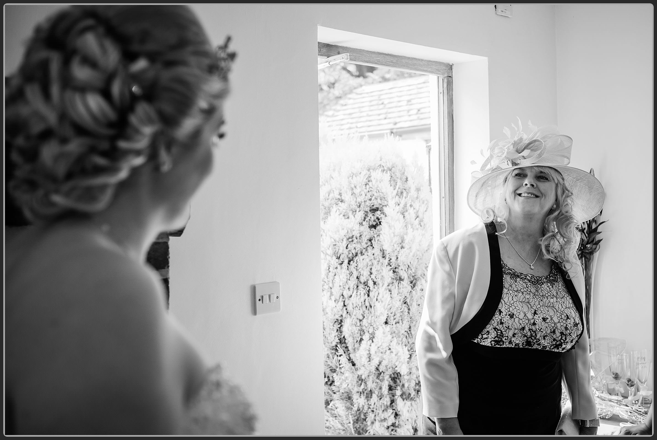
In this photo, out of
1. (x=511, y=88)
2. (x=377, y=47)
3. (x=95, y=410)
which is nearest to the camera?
(x=95, y=410)

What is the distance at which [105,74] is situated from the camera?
69cm

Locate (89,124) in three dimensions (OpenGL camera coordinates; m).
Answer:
(-0.32, 0.13, -0.69)

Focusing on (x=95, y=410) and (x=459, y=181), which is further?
(x=459, y=181)

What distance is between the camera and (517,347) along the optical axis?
145cm

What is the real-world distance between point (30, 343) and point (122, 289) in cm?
16

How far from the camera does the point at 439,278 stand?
1.52m

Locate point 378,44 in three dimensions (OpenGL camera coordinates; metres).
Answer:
(0.19, 0.67, -1.95)

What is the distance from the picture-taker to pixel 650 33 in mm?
2219

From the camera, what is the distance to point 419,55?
2.15 m

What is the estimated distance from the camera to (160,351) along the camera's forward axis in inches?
28.1

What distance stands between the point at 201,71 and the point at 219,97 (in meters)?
0.05

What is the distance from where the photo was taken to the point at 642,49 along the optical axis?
2242 millimetres

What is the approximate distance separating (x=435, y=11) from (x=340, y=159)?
2.27 feet

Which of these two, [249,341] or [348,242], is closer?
[249,341]

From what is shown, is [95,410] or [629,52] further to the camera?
[629,52]

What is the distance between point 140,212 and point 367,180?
1.53m

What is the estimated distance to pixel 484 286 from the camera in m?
1.47

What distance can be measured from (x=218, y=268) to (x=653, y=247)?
103 centimetres

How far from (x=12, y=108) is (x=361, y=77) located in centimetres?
176

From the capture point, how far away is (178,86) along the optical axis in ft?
2.35

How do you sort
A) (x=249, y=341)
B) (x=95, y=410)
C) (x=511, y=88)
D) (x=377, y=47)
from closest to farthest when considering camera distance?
(x=95, y=410), (x=249, y=341), (x=377, y=47), (x=511, y=88)

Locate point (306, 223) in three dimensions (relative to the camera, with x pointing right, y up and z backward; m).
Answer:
(-0.07, -0.01, -1.61)
